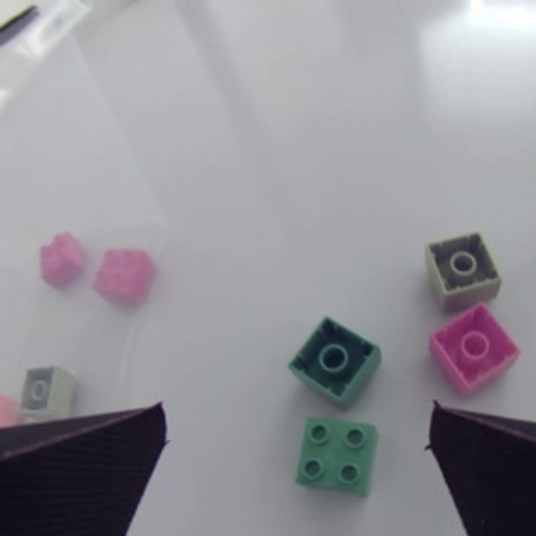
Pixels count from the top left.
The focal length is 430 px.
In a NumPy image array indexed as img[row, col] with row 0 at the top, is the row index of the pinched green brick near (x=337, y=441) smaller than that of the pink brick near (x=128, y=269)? no
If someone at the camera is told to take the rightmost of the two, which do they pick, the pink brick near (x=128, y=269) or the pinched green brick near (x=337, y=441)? the pinched green brick
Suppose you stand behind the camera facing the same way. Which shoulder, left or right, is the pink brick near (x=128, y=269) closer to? left
